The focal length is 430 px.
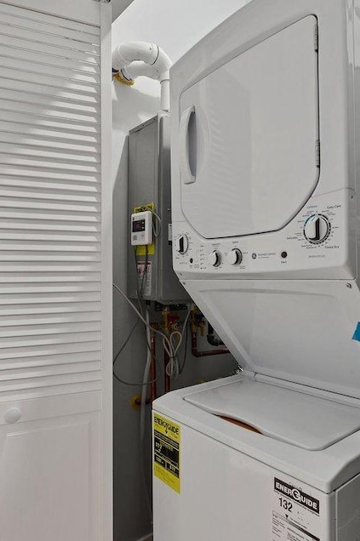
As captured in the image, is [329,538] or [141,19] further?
[141,19]

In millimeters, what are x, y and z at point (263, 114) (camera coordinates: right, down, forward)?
(253, -474, 1275)

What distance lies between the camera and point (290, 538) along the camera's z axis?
1.07m

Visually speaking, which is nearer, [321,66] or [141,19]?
[321,66]

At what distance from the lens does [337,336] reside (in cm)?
127

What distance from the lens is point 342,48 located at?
3.43 feet

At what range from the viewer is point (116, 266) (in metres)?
2.29

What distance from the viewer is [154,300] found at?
2148mm

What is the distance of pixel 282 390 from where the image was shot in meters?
1.59

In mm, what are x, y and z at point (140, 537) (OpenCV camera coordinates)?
(-194, 1363, 2299)

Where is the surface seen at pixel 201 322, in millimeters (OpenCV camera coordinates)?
(122, 287, 2407)

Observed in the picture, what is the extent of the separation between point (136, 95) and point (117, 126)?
218 mm

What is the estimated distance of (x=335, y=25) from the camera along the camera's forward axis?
1.06 m

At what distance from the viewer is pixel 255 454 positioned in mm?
1172

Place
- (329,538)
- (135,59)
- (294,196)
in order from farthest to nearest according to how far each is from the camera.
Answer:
(135,59) → (294,196) → (329,538)

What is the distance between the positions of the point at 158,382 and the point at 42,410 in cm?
95

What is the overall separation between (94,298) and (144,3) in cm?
171

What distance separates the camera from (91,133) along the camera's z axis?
1.57 m

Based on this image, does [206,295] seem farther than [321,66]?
Yes

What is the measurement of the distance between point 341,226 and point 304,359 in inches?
22.8

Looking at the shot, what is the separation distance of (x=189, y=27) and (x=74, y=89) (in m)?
1.31

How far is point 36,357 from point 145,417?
1.01m

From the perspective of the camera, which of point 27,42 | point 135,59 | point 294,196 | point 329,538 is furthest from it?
point 135,59
